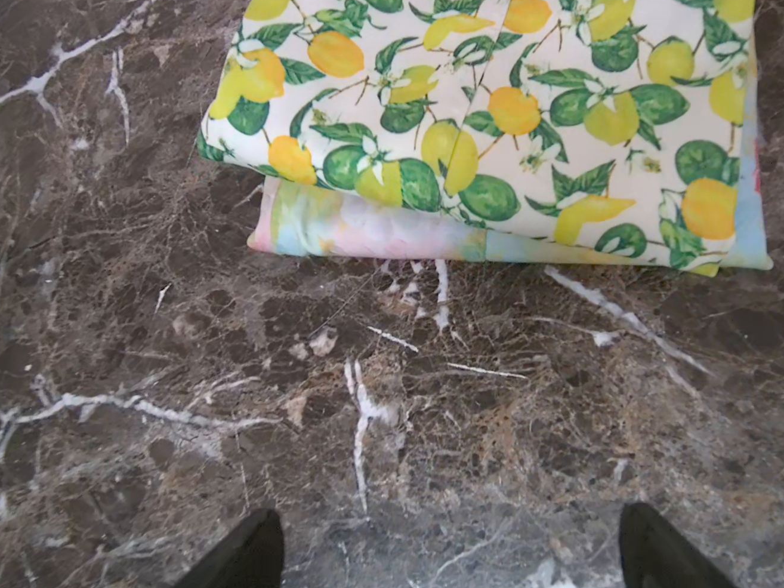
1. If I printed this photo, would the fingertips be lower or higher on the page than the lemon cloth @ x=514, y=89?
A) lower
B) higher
A
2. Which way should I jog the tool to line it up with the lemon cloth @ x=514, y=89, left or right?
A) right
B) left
A
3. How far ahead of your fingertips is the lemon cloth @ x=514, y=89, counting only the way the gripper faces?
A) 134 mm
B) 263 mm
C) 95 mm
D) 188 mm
A
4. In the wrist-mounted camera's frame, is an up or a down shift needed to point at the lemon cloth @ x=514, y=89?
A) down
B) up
B
